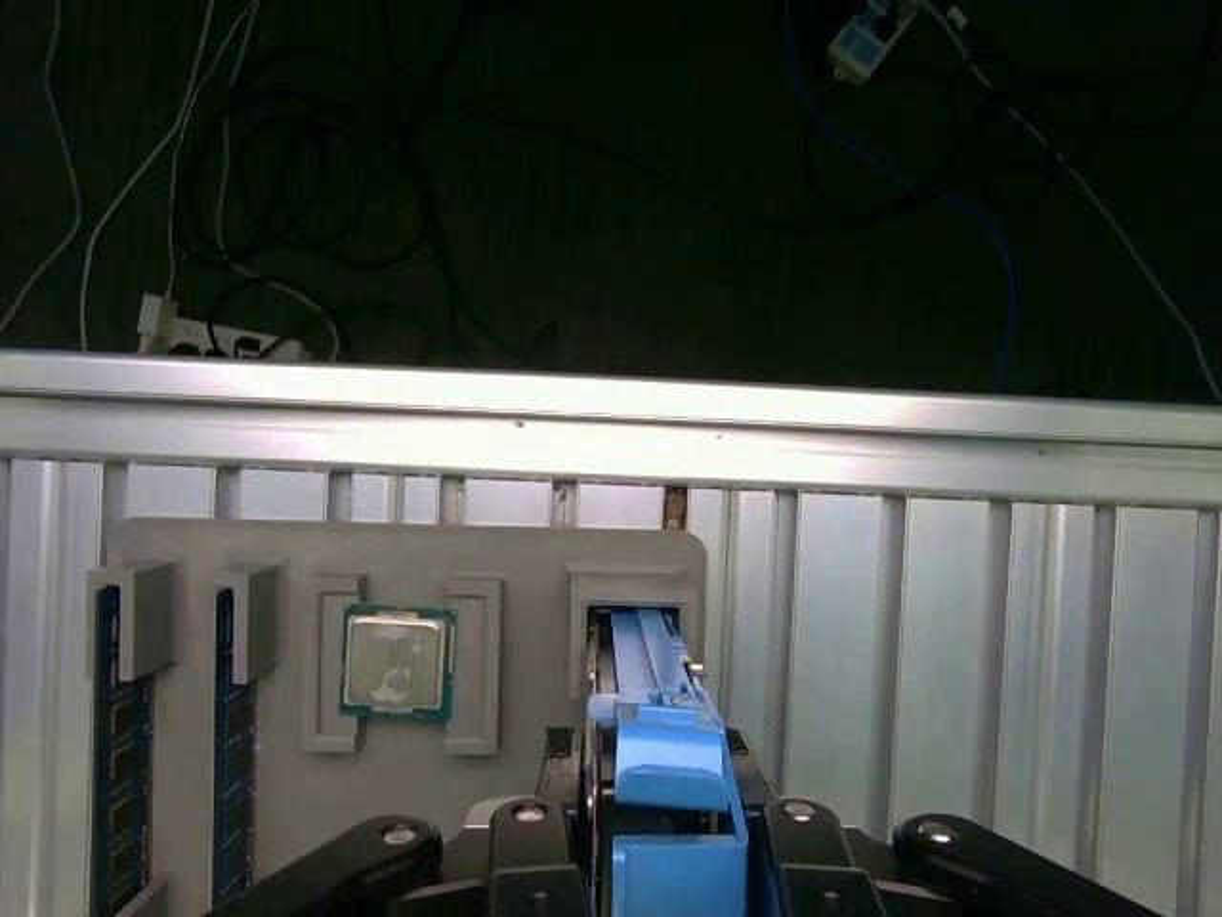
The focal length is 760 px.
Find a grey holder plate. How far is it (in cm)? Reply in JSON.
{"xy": [631, 574], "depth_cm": 25.3}
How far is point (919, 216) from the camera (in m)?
1.109
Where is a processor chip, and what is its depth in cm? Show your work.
Location: (398, 661)
Edge pixels: (343, 660), (453, 665)
Size in pixels = √((453 − 343)² + (665 − 660)²) = 110 px
True size ≈ 3.7 cm
Distance from the camera = focal length × true size ÷ size in pixels = 760 × 3.7 ÷ 110 = 25.6 cm
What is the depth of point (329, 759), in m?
0.262
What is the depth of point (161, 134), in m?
1.082
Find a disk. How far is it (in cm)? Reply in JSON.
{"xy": [671, 755], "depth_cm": 11.8}
